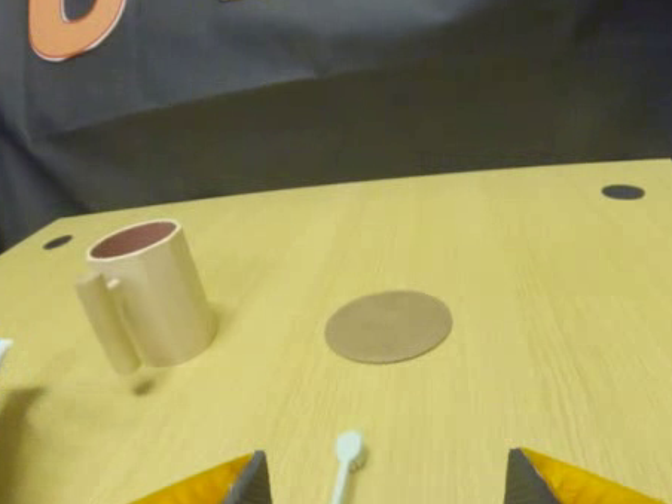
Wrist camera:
**does the spot at pixel (602, 324) sit closer to the lens than the spot at pixel (390, 275) does
(yes/no)**
Yes

**50cm — is the spot at pixel (283, 483) closer than that to the camera? (yes/no)**
Yes

**From the camera, how far is the spot at pixel (488, 476) (cm)? Reply in plain English.**
Close to 19.4cm.

**how far away is the spot at pixel (283, 483) from the spot at pixel (296, 341)
(in cm) Reply in plain English.**
I get 14.0cm.

**I want to know how far the spot at pixel (488, 476) is from the spot at pixel (61, 76). (in cm) Reply in plain English.**
Looks like 96.8cm.

**What's the range from the camera to the spot at pixel (61, 76) (cm)? Reply in plain English.**
Close to 75.5cm.

